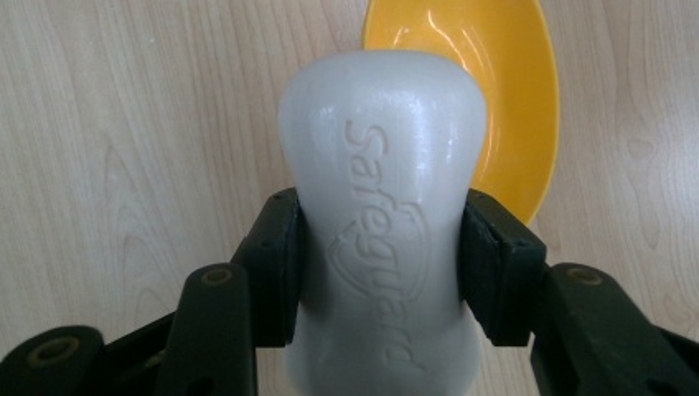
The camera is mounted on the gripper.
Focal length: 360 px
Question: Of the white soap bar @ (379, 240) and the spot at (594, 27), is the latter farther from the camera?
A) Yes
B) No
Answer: A) Yes

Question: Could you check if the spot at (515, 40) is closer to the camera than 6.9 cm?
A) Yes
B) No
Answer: B) No

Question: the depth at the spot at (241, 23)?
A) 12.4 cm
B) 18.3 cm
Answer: B) 18.3 cm

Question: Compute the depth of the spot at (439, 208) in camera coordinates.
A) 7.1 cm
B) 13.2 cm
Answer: A) 7.1 cm

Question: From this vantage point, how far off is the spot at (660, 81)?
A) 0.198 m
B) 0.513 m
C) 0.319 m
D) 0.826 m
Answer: A) 0.198 m

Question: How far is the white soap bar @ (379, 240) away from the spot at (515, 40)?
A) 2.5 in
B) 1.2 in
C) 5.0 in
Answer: C) 5.0 in

